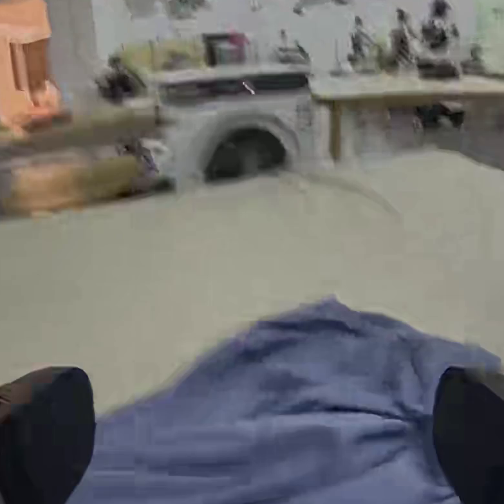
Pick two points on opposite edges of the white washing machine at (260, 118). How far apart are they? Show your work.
Real size ≈ 58.7 cm
Edges: (164, 130), (315, 112)
Size in pixels = sqrt((315 - 164)^2 + (130 - 112)^2) = 152 px
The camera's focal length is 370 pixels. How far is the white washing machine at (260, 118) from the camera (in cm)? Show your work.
Depth = focal length * real size / size in pixels = 370 * 58.7 / 152 = 142.9 cm
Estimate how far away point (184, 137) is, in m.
1.306
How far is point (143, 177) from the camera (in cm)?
158.8
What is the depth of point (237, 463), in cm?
26.4
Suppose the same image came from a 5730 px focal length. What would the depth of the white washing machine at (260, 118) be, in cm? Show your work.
Depth = focal length * real size / size in pixels = 5730 * 58.7 / 152 = 2212.8 cm
